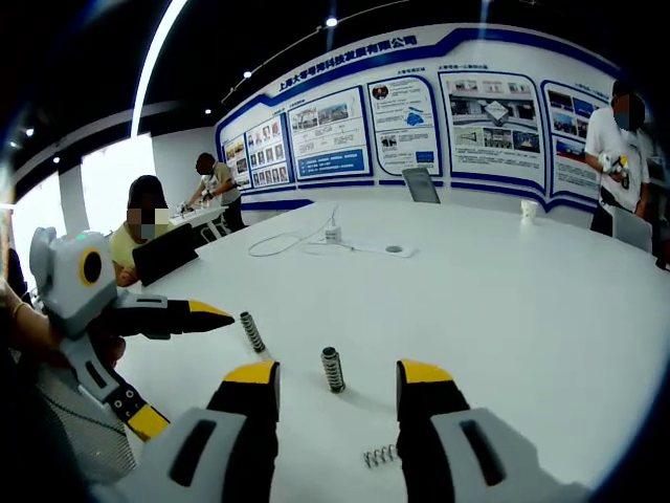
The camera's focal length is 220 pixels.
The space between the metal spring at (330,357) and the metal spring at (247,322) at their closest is 4.2 inches.
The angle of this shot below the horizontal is 22 deg.
